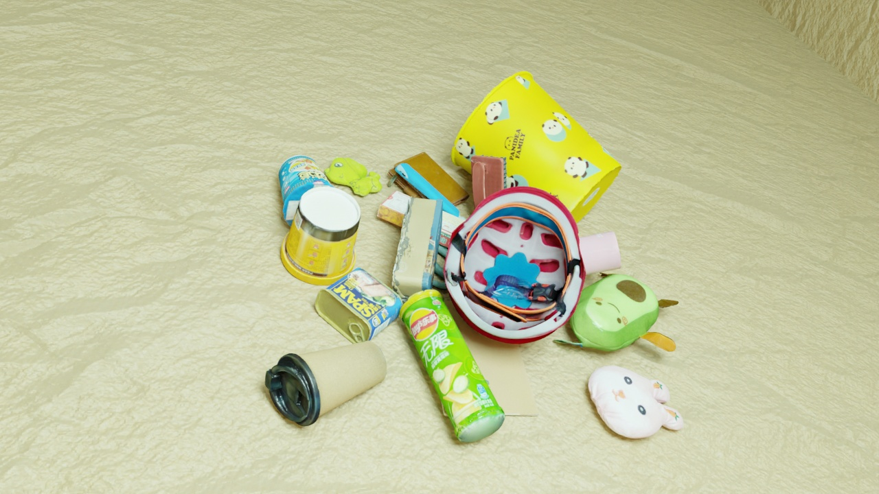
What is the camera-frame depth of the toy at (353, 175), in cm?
116.0
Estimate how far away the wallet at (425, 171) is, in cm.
119.8
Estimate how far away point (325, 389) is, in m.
0.770
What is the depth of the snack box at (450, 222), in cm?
111.6
